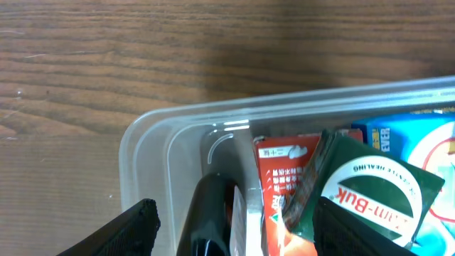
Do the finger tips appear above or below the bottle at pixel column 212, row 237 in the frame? above
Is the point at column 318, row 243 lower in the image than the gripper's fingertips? yes
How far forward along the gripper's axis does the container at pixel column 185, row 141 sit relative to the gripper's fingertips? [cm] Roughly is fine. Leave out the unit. 10
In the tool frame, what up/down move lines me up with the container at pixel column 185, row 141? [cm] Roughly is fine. 2 down
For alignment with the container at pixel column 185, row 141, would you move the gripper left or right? left
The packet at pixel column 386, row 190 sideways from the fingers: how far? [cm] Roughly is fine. 8 to the right
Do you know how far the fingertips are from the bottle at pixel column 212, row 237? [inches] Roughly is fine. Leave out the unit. 1
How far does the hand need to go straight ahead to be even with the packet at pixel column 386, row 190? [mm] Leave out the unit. 21
